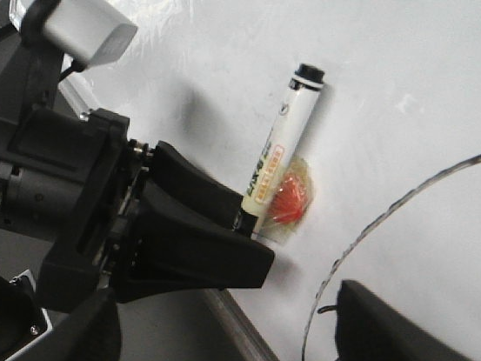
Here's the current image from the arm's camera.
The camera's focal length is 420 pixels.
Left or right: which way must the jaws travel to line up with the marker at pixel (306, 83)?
Right.
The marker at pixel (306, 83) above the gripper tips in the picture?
Yes.
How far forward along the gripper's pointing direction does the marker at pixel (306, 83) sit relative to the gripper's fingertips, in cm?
11.3 cm.
